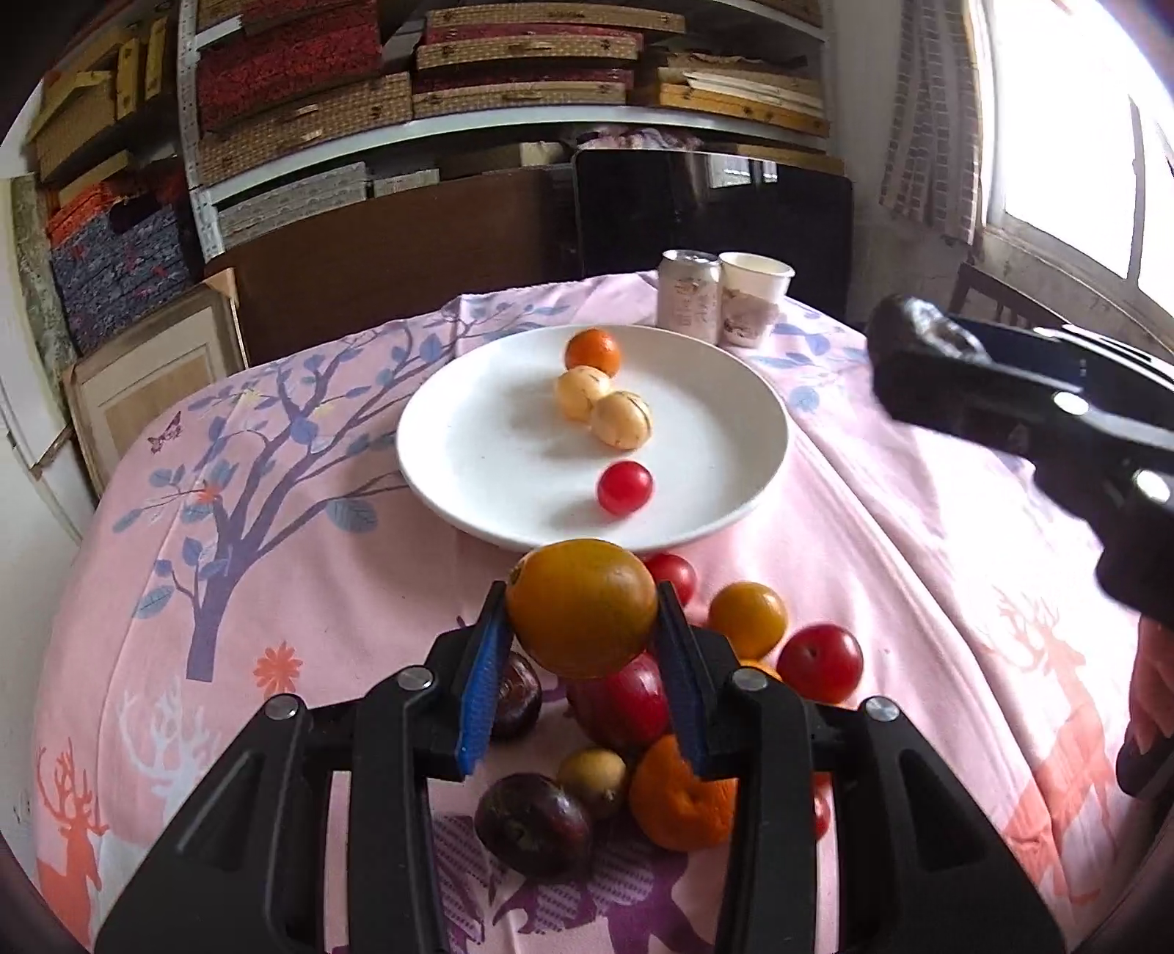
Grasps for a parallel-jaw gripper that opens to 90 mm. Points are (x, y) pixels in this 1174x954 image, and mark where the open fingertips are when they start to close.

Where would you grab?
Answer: [[559, 442], [679, 428]]

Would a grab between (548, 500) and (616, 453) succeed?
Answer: No

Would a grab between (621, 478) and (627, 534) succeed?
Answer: Yes

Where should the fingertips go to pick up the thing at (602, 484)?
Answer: [[587, 530], [656, 478]]

